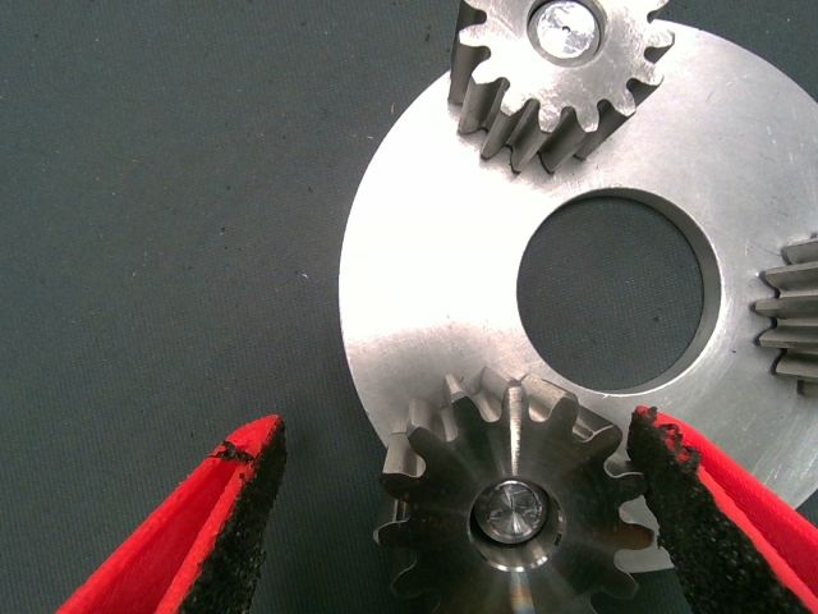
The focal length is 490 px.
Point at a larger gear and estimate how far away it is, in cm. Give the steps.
Position in the image: (509, 491)
Endpoints: (389, 492), (642, 492)
Span in pixels = 642 - 389 = 253 px
Real span ≈ 4.5 cm
Distance = focal length × real span / span in pixels = 490 × 4.5 / 253 = 8.7 cm
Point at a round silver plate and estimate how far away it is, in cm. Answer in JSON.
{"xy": [423, 294], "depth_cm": 12.4}
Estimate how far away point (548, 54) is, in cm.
9.8
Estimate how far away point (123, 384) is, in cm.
12.9
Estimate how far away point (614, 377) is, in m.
0.129
